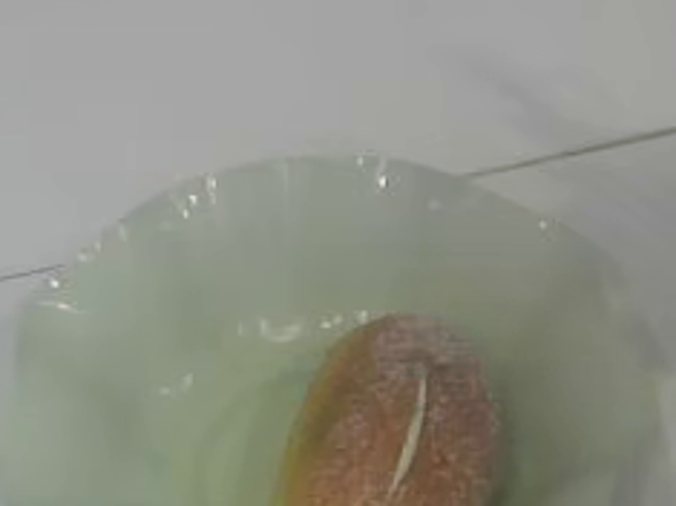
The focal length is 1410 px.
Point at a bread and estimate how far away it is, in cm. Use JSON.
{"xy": [386, 475], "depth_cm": 43.8}
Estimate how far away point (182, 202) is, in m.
0.526
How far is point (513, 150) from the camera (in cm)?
59.7
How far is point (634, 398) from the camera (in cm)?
45.7
